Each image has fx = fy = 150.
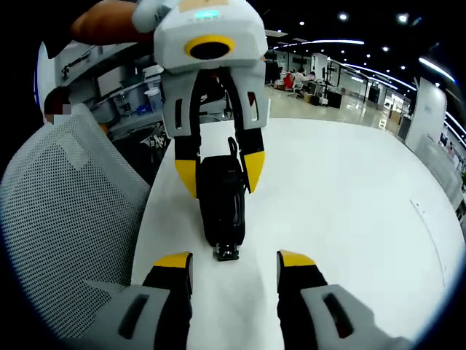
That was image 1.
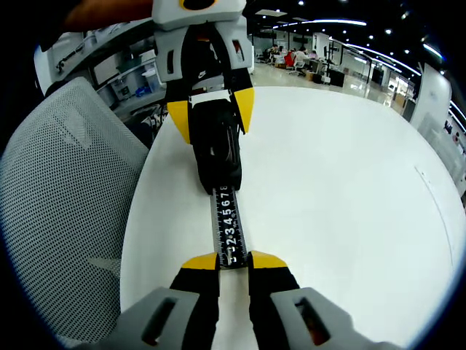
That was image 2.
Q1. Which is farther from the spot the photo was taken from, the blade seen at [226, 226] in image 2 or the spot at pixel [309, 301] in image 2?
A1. blade seen at [226, 226] in image 2

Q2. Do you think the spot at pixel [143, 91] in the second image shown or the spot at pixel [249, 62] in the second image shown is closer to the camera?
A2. spot at pixel [249, 62] in the second image shown

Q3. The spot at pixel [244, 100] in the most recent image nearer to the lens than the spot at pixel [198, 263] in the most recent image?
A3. No.

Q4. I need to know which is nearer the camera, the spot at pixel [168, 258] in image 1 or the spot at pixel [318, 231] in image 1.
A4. spot at pixel [168, 258] in image 1

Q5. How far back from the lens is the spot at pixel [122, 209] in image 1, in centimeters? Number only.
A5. 18.8

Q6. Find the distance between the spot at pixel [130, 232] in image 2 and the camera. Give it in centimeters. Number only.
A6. 14.1

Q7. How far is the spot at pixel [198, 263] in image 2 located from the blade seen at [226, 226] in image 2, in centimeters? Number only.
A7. 5.0

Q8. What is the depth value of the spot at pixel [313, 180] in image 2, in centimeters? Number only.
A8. 17.2

